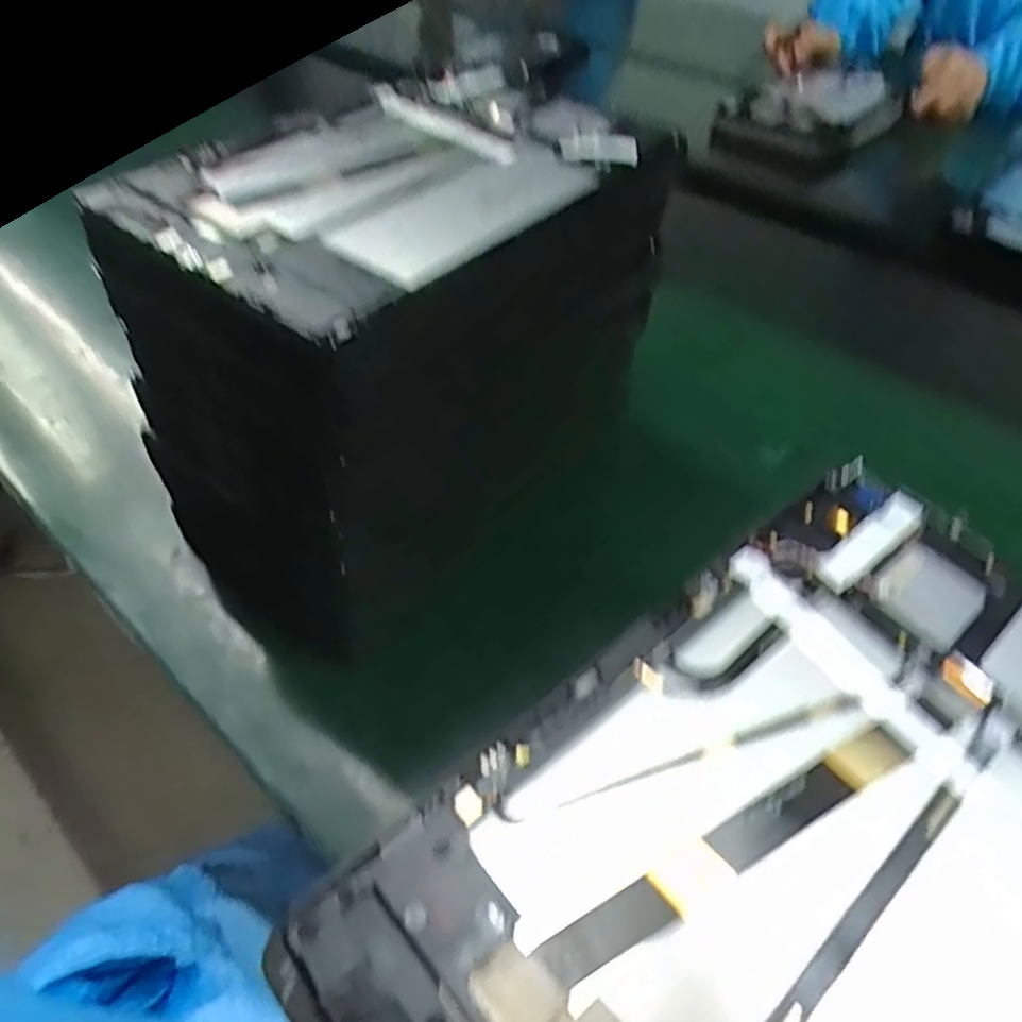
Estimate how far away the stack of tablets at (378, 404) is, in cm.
38.7
